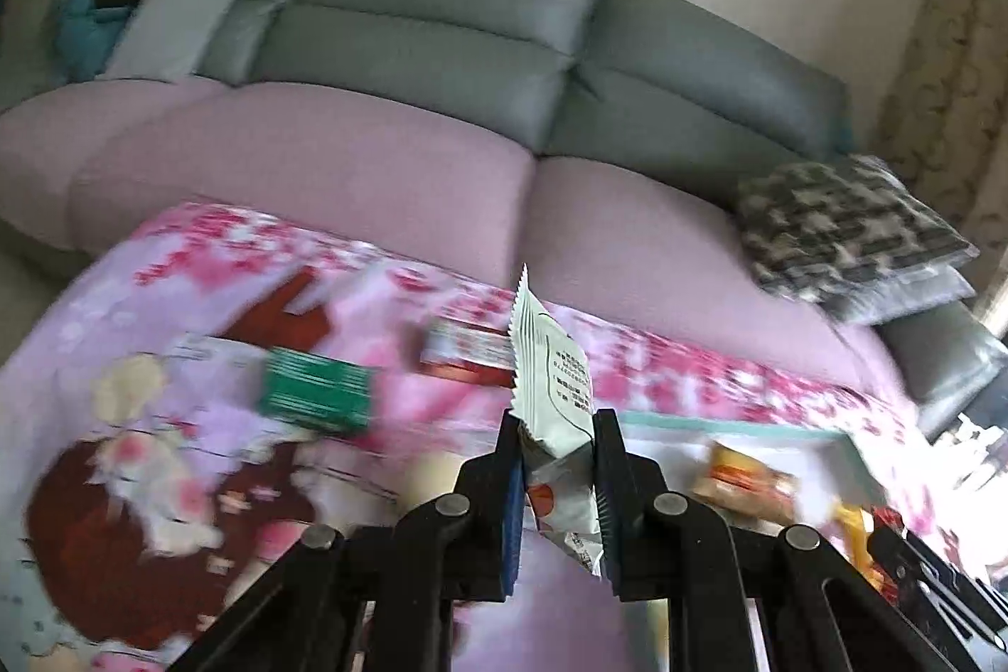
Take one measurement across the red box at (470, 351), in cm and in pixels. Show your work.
True size ≈ 4.6 cm
Edges: (463, 383), (476, 324)
Size in pixels = √((476 - 463)² + (383 - 324)²) = 60 px
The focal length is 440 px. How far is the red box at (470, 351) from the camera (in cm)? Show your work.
Distance = focal length × true size / size in pixels = 440 × 4.6 / 60 = 33.7 cm
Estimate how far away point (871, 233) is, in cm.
56.6
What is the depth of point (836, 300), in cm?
63.7
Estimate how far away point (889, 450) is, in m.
0.436
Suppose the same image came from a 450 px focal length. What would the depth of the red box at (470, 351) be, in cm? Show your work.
Distance = focal length × true size / size in pixels = 450 × 4.6 / 60 = 34.5 cm
